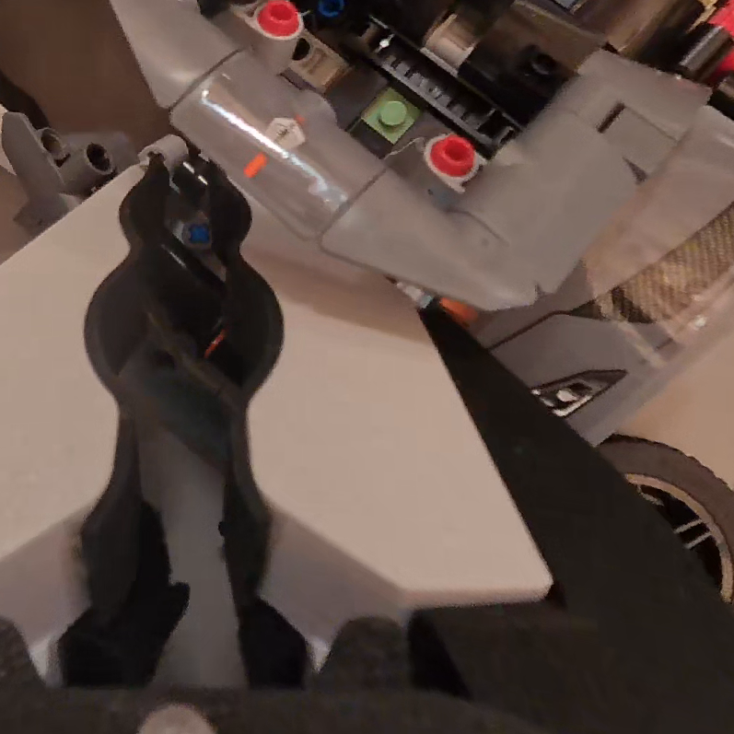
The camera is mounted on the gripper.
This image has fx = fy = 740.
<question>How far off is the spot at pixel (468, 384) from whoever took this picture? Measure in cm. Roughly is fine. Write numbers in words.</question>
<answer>nine centimetres</answer>
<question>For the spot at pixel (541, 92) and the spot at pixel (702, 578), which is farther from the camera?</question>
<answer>the spot at pixel (541, 92)</answer>
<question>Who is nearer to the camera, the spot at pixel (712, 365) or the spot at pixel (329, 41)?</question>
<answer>the spot at pixel (329, 41)</answer>
